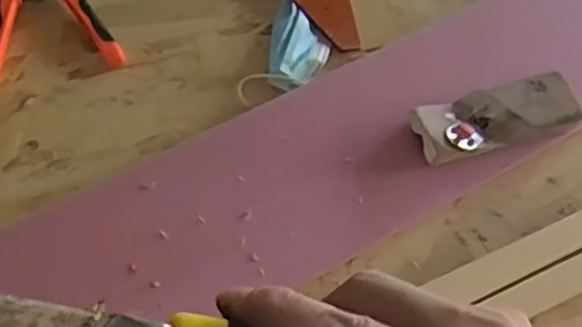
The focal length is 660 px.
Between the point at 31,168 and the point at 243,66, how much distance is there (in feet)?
0.752

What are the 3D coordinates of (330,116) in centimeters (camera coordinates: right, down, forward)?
(3.7, -4.4, 63.1)

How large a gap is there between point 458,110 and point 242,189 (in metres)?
0.220

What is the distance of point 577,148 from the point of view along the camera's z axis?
0.640 meters

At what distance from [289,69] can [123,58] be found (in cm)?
16.3

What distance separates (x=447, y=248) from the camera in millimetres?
585

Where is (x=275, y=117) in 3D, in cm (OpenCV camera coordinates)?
(-1.5, -4.3, 62.5)

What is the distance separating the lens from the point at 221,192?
22.83 inches

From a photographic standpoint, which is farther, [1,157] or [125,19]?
[125,19]

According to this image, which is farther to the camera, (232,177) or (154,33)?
(154,33)

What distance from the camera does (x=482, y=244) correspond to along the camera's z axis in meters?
0.589

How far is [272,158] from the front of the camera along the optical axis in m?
0.597

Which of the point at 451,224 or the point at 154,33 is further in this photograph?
the point at 154,33

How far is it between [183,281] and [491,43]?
0.405 m

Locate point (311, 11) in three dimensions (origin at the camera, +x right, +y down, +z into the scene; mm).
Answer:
(20, -157, 699)

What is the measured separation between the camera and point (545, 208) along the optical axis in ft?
2.021

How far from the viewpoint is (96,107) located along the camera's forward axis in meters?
0.625

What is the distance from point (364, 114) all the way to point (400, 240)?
0.130m

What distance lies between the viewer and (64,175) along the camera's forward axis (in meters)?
0.588

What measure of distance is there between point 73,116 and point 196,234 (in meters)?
0.174

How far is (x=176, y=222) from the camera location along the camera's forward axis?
0.564 metres
